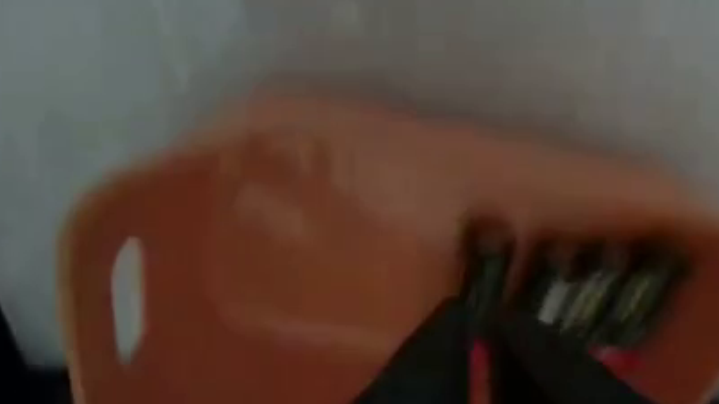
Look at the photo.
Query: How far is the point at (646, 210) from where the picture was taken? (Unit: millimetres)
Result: 131mm.
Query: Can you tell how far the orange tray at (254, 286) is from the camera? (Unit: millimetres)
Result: 155mm.
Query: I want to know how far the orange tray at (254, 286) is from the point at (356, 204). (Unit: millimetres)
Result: 36mm.
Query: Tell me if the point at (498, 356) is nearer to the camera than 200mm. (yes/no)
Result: Yes.
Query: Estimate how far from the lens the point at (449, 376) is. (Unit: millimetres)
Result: 70mm.
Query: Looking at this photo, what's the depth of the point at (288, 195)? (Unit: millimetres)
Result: 143mm.
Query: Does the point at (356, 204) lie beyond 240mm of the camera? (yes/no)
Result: No.
